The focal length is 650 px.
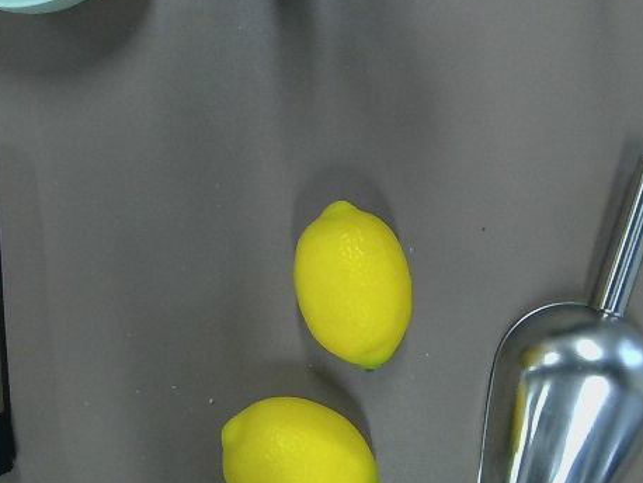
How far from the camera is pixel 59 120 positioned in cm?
40.0

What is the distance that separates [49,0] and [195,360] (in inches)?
8.88

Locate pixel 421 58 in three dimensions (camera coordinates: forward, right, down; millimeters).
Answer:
(402, 62, -114)

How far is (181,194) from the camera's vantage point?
400 millimetres

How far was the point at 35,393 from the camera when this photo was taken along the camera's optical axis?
39.8cm

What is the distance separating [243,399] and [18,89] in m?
0.242

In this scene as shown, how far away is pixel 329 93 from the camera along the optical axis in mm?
402

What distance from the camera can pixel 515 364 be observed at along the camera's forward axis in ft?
1.278

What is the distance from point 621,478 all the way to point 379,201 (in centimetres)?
20.7

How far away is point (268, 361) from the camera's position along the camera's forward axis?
0.399 metres

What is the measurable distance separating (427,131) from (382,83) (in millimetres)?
41

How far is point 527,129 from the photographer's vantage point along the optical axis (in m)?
0.402

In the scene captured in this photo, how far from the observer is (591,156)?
402 mm

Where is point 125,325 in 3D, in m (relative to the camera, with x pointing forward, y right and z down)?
(0.399, -0.121, 0.052)

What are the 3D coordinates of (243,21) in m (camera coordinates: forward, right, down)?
(0.402, -0.049, -0.139)

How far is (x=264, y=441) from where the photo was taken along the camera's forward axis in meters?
0.346

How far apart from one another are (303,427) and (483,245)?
153mm

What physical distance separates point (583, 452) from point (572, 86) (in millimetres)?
214
